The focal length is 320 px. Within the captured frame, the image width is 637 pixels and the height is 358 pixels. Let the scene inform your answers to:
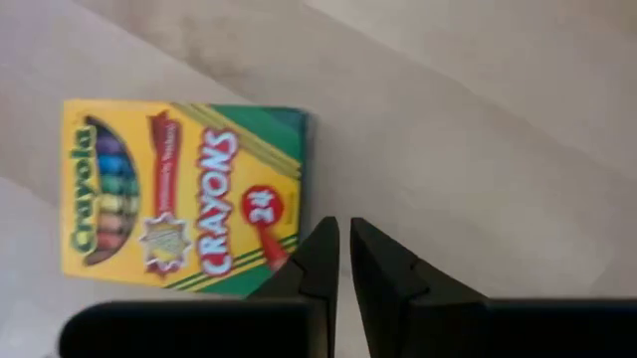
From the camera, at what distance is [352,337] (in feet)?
0.474

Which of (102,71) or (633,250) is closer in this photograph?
(633,250)

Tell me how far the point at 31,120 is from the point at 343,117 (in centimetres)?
15.1

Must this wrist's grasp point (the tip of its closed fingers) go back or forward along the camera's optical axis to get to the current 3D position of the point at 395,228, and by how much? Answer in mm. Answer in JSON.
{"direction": "forward", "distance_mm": 30}

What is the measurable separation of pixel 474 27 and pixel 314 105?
7.2cm

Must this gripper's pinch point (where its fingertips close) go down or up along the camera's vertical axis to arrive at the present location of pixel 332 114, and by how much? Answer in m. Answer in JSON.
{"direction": "up", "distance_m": 0.046}

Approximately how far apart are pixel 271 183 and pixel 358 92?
56 mm

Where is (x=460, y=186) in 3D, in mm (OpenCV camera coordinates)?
(60, 3, 135)

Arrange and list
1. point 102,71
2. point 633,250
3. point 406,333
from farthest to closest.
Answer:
point 102,71 → point 633,250 → point 406,333

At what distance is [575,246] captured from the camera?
5.16 inches

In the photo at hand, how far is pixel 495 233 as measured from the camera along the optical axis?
0.134 meters

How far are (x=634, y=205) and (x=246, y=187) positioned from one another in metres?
0.152

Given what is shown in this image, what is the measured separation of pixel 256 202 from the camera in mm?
116

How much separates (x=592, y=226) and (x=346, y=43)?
126mm

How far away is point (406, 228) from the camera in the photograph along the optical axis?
139 millimetres

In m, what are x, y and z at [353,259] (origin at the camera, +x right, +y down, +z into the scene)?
(0.012, 0.026, 0.103)

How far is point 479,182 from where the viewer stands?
0.439 feet

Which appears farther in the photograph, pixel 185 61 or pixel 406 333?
pixel 185 61

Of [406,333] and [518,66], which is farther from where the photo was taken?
[518,66]

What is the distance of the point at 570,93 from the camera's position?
128 millimetres

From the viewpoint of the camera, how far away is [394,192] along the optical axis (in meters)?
0.138

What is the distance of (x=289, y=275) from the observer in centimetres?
6.6

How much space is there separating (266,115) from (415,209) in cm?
7.3

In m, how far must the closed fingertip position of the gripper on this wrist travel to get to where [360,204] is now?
0.033

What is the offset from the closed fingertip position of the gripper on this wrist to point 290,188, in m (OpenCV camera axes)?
(-0.020, -0.015, 0.006)

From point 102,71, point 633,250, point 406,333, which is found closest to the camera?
point 406,333

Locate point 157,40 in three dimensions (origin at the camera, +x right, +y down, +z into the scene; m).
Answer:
(-0.072, -0.063, 0.145)
